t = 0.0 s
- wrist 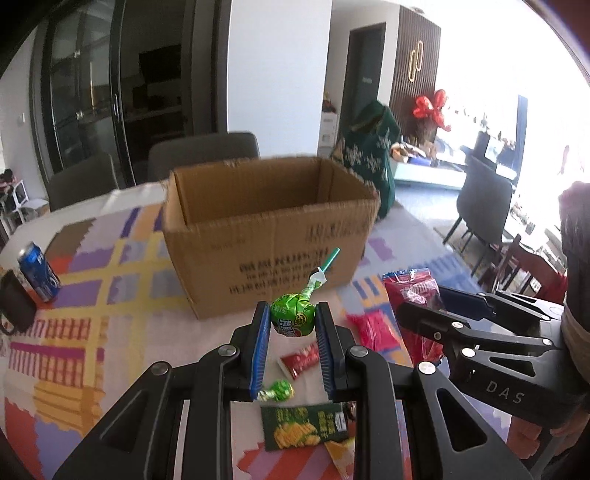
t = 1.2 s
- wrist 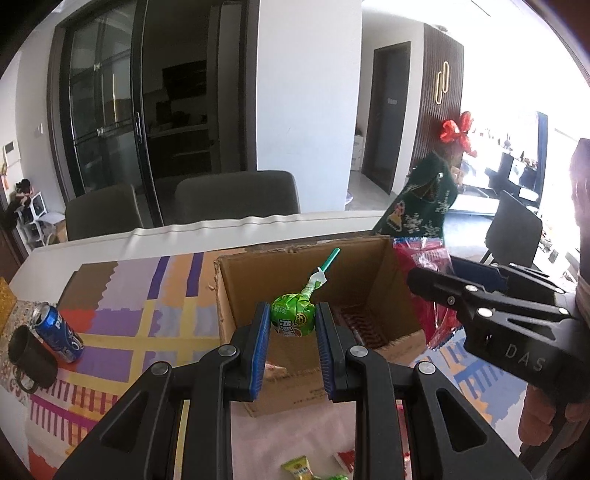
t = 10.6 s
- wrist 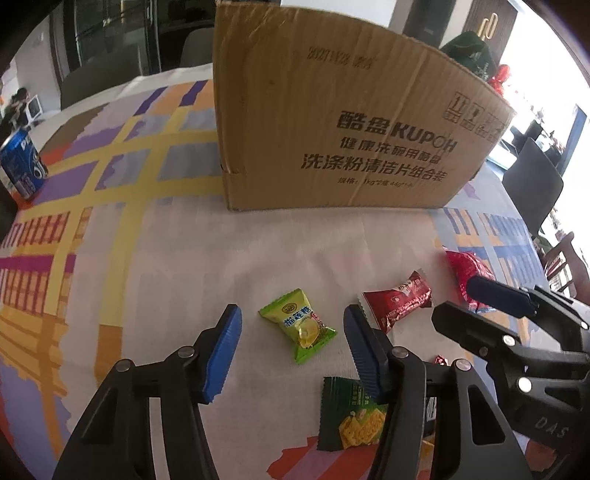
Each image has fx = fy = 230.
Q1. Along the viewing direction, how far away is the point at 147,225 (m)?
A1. 0.162 metres

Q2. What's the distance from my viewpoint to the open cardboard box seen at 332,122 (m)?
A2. 0.112 metres

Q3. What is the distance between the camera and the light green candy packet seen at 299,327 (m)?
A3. 0.126 metres

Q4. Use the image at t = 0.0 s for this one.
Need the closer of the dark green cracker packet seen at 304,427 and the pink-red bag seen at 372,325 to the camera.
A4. the dark green cracker packet

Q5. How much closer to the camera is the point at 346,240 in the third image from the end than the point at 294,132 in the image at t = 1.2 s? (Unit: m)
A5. 0.927 metres

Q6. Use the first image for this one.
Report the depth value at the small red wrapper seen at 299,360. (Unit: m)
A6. 0.230 metres

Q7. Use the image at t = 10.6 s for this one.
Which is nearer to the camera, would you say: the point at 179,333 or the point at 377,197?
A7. the point at 179,333

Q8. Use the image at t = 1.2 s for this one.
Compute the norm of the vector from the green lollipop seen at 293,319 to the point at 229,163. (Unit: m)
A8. 1.515 metres

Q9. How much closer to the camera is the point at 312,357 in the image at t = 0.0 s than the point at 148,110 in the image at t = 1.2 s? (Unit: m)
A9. 2.198 metres

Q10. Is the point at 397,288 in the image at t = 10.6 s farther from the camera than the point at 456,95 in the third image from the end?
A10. no

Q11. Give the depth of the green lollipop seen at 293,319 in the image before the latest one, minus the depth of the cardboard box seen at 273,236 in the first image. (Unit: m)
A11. -0.102 metres

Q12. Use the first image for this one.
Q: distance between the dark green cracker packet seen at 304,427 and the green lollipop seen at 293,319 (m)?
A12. 0.152 metres

